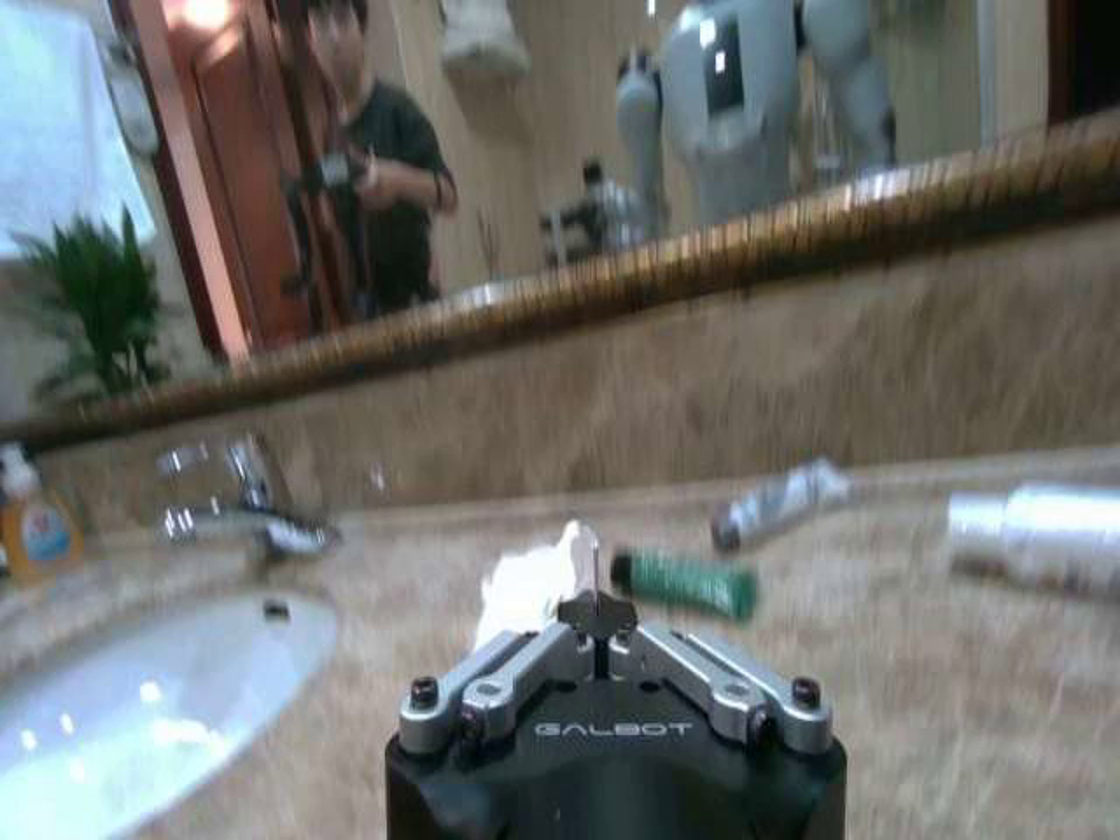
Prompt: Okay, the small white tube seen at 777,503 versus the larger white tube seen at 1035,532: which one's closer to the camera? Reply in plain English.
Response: That would be the larger white tube.

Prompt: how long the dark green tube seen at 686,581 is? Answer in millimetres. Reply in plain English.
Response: Maybe 101 mm.

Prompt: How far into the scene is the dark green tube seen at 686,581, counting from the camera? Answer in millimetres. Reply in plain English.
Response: Somewhere near 389 mm.

